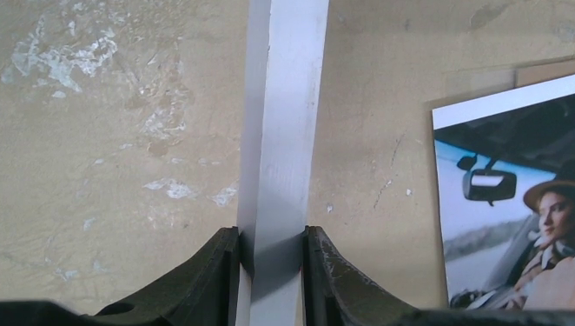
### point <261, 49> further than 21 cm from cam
No

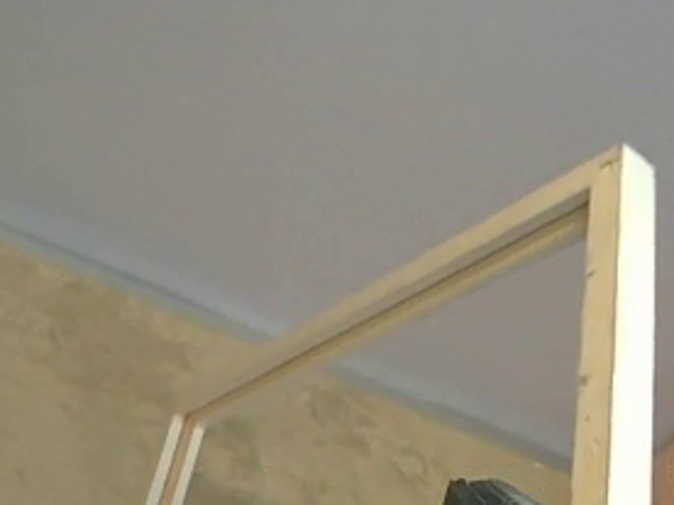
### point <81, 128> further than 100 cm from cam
No

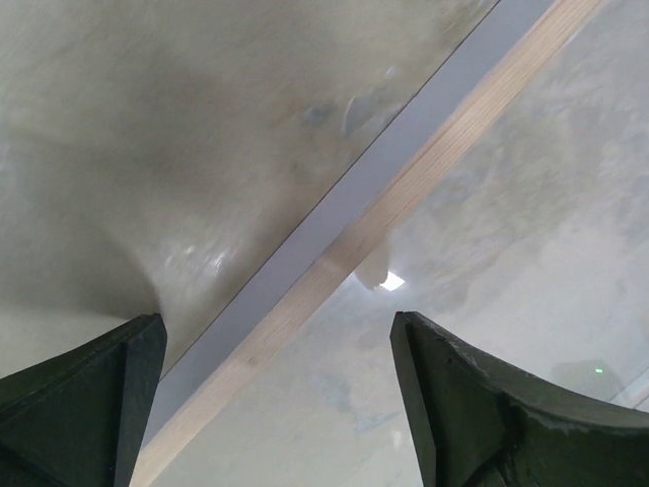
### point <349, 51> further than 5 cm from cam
Yes

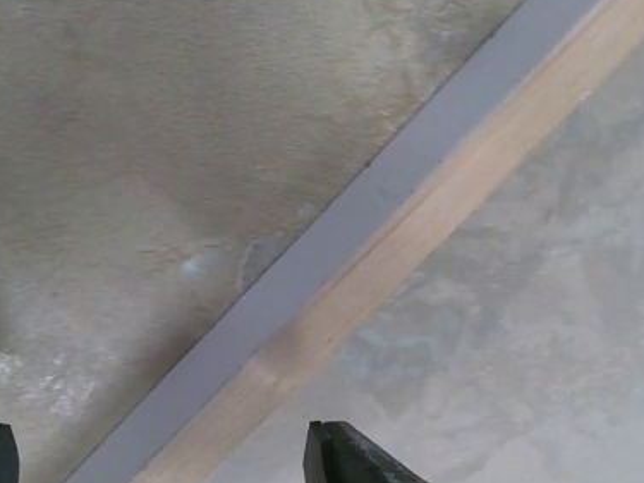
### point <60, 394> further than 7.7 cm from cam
Yes

